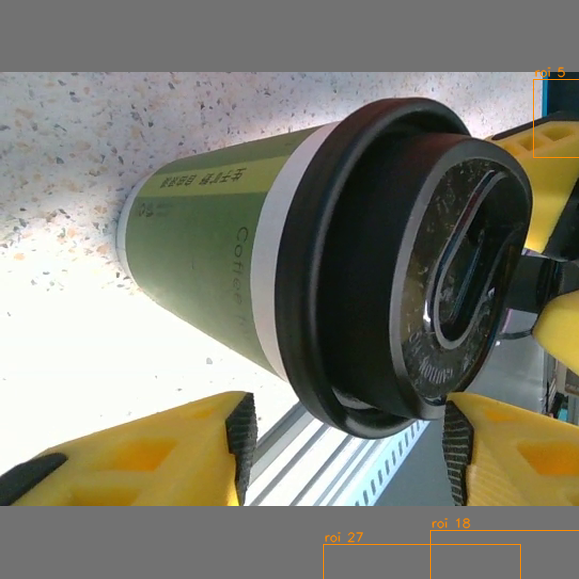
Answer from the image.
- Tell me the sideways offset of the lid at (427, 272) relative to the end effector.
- 0.016 meters right
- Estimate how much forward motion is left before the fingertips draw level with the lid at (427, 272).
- 0.007 meters
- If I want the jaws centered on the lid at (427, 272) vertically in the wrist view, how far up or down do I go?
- 0.033 meters up
